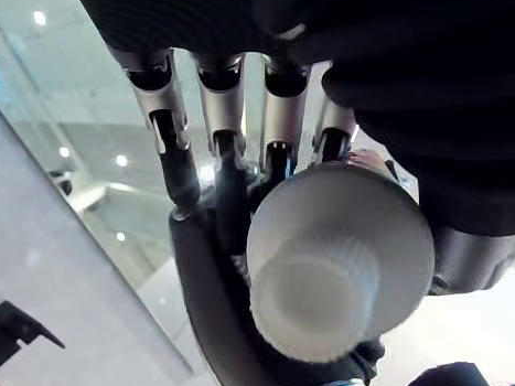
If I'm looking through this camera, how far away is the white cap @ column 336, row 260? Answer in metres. Close to 0.070 m.
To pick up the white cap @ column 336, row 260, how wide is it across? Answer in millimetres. Around 41 mm across.
